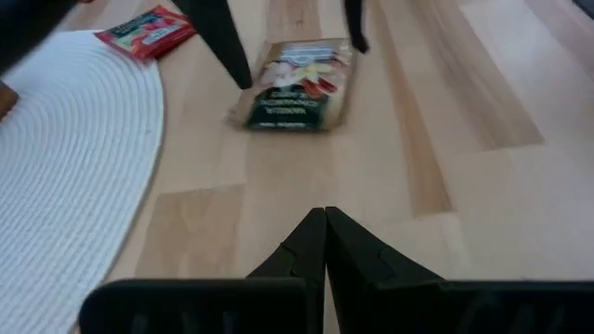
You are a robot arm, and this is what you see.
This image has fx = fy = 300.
<question>Who's closer to the camera, the spot at pixel (457, 152) or the spot at pixel (300, 258)? Reply in plain English.</question>
<answer>Looks like the spot at pixel (300, 258).</answer>
<question>Checking: how far is the spot at pixel (133, 236) from my camera right now? Reply in plain English.</question>
<answer>Estimated at 5.7 inches.</answer>
<question>I need to know which is nearer the camera, the spot at pixel (373, 168) or the spot at pixel (27, 217). Reply in plain English.</question>
<answer>The spot at pixel (373, 168), I think.</answer>
